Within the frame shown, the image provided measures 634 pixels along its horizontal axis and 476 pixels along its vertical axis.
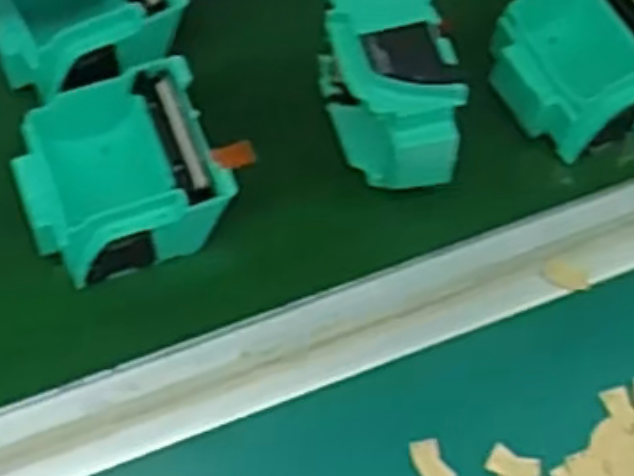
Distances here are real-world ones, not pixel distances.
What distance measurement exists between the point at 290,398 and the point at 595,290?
137 mm

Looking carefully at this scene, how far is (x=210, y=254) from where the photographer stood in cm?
46.6

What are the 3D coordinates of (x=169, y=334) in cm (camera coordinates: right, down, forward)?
(-6.2, 4.1, 45.3)

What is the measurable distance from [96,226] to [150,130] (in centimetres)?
5.6

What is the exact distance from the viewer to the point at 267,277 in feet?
1.509

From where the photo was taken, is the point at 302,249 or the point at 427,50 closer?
the point at 427,50

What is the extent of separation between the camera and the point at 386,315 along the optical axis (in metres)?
0.435

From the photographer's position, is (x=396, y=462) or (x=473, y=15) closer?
(x=396, y=462)

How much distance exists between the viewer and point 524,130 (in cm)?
47.9

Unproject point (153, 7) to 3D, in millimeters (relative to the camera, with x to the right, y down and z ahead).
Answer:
(-71, -100, 473)

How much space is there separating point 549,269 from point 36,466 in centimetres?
22.5

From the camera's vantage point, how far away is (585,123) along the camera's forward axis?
45.3cm

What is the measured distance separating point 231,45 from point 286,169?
7.1 cm

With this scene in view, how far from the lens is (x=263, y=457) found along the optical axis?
422mm

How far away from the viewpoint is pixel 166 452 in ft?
1.393

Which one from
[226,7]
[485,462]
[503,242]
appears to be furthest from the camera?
[226,7]

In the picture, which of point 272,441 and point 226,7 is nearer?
point 272,441

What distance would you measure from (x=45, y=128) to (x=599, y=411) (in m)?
0.256

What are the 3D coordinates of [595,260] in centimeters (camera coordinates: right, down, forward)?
(12.0, 0.9, 45.1)

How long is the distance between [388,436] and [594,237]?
12.7 centimetres

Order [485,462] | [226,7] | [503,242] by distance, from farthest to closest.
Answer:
1. [226,7]
2. [503,242]
3. [485,462]

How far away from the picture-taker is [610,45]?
0.478m

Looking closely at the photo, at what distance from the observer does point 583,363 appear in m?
0.429
